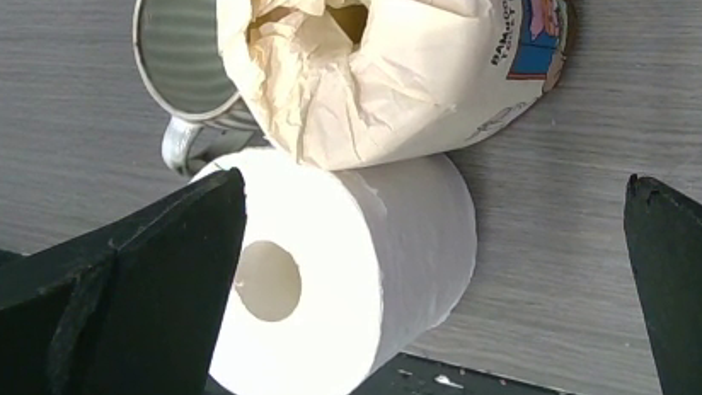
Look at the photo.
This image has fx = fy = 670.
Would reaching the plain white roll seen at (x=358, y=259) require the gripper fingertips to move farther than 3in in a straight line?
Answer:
Yes.
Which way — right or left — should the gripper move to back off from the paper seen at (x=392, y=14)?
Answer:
Right.
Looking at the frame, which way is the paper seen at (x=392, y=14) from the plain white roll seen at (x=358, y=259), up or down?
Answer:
Up.
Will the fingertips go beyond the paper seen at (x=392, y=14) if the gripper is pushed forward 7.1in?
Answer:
Yes.
